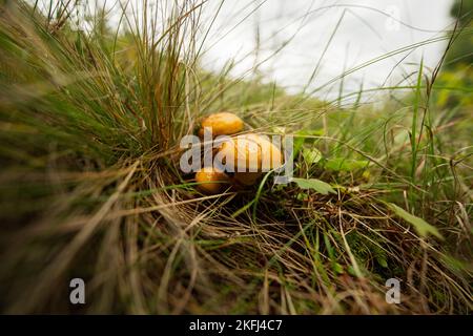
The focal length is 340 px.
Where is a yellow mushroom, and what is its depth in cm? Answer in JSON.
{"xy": [249, 158], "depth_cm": 30.8}
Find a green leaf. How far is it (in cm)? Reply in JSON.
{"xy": [416, 222], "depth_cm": 25.5}
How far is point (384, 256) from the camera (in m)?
0.303
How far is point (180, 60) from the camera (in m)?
0.335
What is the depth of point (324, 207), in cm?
33.4
